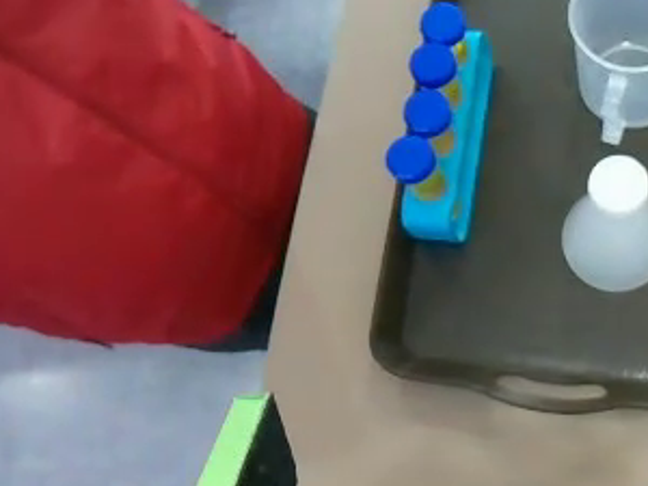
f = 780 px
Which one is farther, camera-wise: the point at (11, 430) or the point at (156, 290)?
point at (11, 430)

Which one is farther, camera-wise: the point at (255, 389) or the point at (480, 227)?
point at (255, 389)

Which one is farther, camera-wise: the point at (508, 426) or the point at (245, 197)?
point at (245, 197)

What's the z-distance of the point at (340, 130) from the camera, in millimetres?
698

